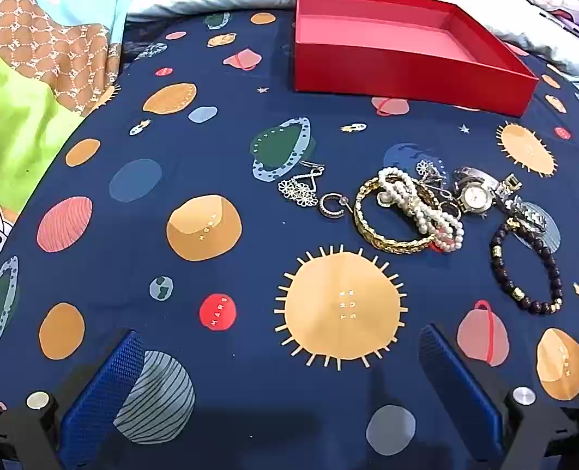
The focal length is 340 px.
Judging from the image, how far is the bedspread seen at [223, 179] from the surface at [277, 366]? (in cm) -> ~12.7 cm.
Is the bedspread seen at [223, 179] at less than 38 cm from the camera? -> Yes.
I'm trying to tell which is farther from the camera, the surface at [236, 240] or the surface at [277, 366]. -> The surface at [236, 240].
